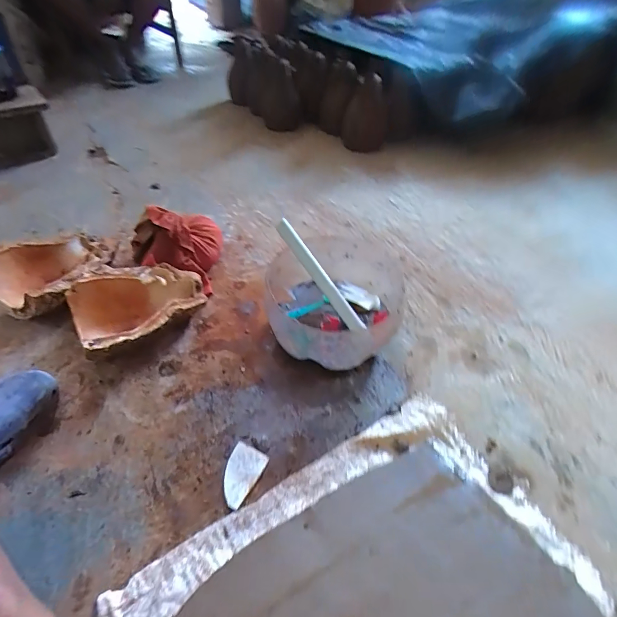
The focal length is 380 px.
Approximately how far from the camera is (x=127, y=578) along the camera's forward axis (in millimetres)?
463

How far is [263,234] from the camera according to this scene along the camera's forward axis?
922 mm

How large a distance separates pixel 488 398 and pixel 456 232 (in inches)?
20.22

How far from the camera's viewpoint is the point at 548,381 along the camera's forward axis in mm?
663

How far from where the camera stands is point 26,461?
0.550 m

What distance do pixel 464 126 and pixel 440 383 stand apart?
99.0 centimetres

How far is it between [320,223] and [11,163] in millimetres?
947

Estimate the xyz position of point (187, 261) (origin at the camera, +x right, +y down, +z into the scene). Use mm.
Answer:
(-250, -97, 785)

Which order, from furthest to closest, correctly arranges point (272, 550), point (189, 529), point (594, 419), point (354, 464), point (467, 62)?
point (467, 62), point (594, 419), point (354, 464), point (189, 529), point (272, 550)

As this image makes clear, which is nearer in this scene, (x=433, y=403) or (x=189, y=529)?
(x=189, y=529)

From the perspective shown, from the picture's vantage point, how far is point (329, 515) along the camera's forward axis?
447mm

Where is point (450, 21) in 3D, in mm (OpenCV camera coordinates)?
(562, -1139, 1511)

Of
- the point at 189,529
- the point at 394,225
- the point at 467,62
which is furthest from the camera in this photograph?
the point at 467,62

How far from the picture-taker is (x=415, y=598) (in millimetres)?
389

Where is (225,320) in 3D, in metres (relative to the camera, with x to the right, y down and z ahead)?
(-0.161, 0.024, 0.738)

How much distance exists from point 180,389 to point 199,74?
1.745 m

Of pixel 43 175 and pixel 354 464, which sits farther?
pixel 43 175

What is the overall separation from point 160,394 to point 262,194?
658 mm

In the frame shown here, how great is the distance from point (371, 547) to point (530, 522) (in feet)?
0.807

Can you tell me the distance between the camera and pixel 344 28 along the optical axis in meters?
1.316

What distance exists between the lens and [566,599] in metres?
0.390

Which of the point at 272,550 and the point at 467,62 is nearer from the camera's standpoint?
the point at 272,550

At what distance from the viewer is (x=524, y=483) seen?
21.45 inches
